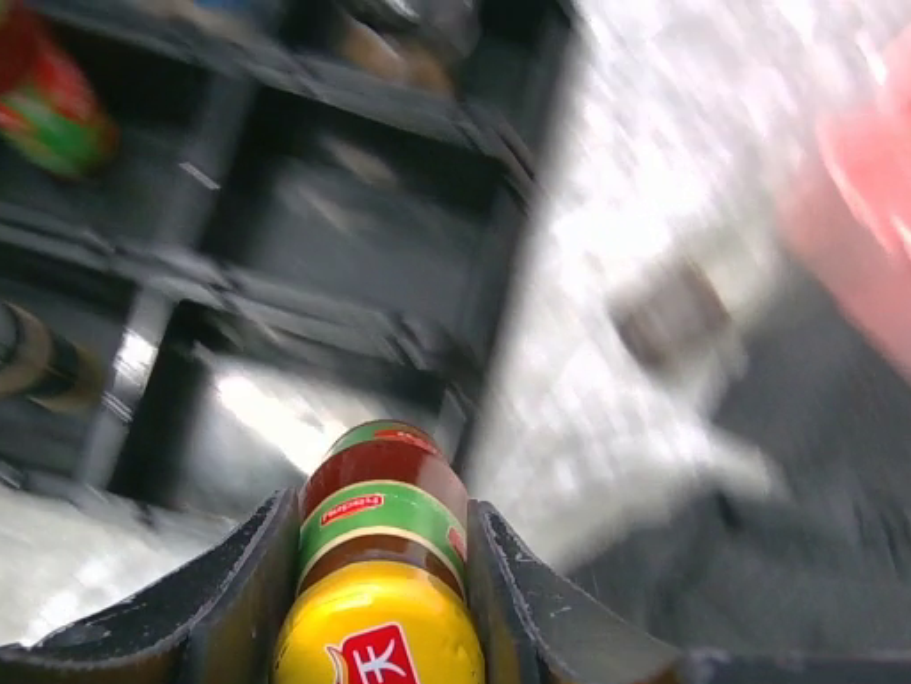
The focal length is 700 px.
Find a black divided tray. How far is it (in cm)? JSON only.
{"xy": [213, 267], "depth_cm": 33.8}
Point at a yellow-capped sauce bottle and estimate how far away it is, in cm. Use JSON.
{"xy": [379, 658], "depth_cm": 10.1}
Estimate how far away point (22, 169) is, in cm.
42.2
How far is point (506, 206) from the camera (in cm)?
39.8
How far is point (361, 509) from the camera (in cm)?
13.0
